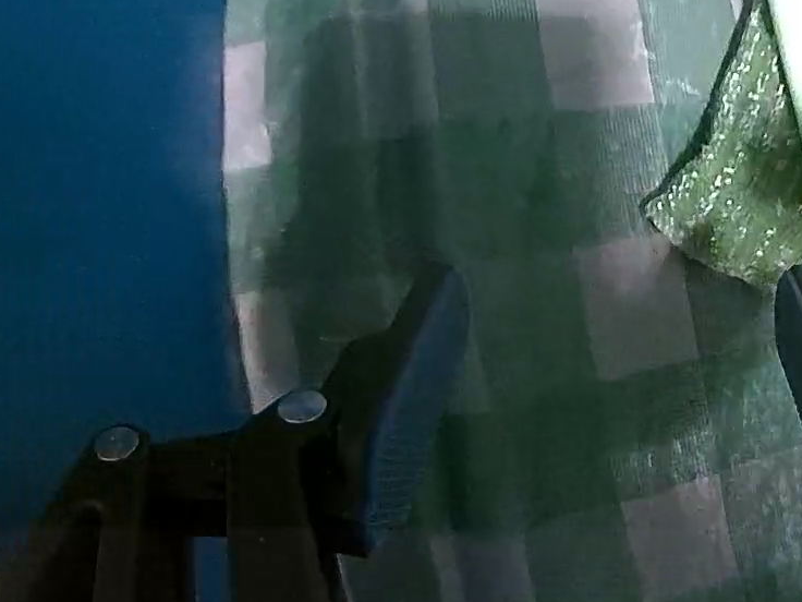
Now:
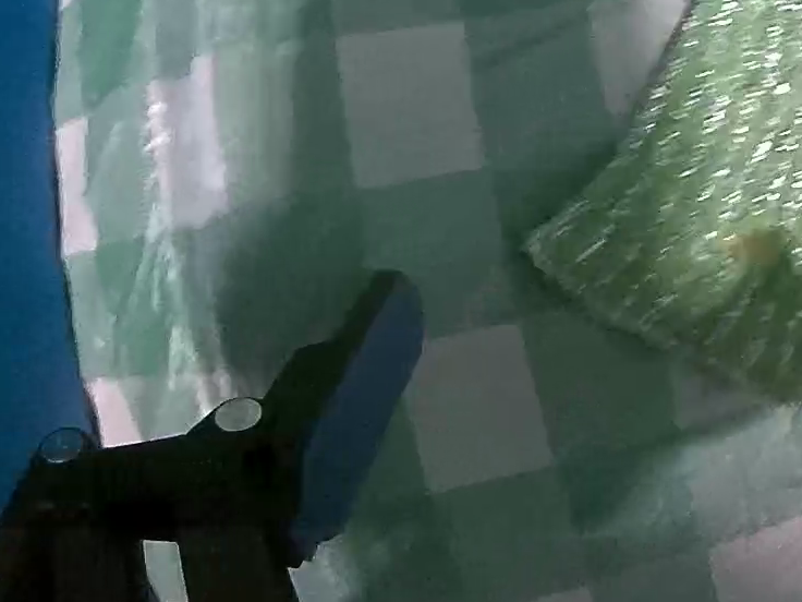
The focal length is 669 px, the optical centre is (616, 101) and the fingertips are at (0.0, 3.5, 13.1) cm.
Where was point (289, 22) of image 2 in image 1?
out of view
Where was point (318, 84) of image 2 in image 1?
[521, 23]
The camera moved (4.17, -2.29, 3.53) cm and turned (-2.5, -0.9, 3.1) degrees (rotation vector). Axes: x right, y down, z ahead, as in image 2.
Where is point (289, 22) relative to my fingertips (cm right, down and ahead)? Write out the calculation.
In image 1: out of view, so can't triangulate
Depth by eye ≈ 13.8 cm
Right of the camera ≈ -7.4 cm
Down from the camera ≈ -1.8 cm
Offset = (right, down, depth) − fingertips = (-7.4, -1.8, 13.8) − (0.0, 3.5, 13.1) = (-7.4, -5.3, 0.7) cm
Would closing now pinch that exact spot? no
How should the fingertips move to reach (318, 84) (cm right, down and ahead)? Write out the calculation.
In image 1: (521, 23)
Lens distortion: too large to triangulate
Depth by eye ≈ 13.8 cm
Right of the camera ≈ -6.6 cm
Down from the camera ≈ -0.4 cm
Offset = (right, down, depth) − fingertips = (-6.6, -0.4, 13.8) − (0.0, 3.5, 13.1) = (-6.6, -3.9, 0.7) cm
Would closing now pinch that exact spot? no
